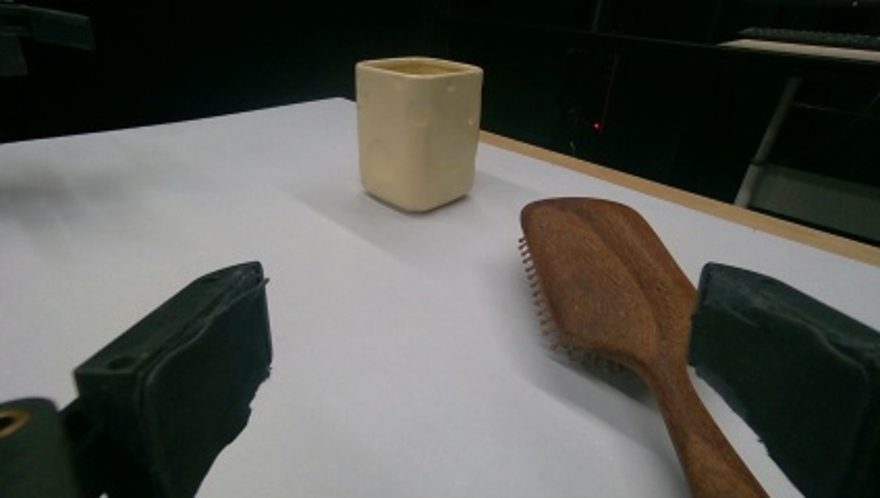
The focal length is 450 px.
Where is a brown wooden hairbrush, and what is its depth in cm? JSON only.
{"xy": [619, 291], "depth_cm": 21.9}
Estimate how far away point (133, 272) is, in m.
0.29
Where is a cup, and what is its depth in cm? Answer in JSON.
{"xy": [420, 98], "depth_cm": 32.2}
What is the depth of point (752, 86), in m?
1.41
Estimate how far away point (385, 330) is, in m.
0.25
